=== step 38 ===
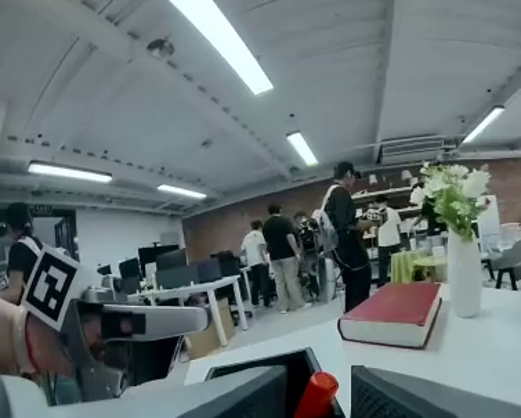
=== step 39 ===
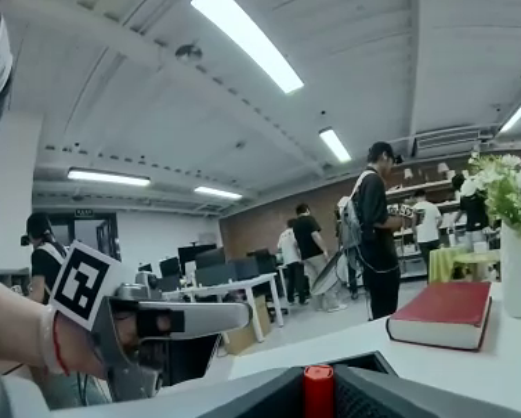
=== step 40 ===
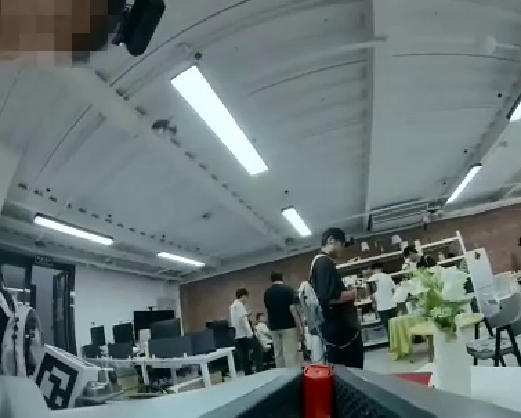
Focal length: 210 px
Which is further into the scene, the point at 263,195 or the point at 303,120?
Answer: I'd go with the point at 263,195.
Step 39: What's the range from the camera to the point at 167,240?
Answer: Estimated at 546 cm.
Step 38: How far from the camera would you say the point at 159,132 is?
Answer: About 307 cm.
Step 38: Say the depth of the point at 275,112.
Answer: I'd say 304 cm.
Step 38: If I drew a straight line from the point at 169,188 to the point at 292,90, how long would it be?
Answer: roughly 288 cm
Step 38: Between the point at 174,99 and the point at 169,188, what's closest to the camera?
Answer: That's the point at 174,99.
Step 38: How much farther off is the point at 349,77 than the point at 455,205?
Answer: Around 208 cm deeper.
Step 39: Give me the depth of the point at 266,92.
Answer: About 255 cm.
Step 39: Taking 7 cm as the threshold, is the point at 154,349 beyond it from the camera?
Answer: Yes
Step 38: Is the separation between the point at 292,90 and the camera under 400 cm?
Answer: Yes
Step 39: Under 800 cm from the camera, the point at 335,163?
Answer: Yes
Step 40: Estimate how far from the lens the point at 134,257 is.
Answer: Looks like 441 cm.
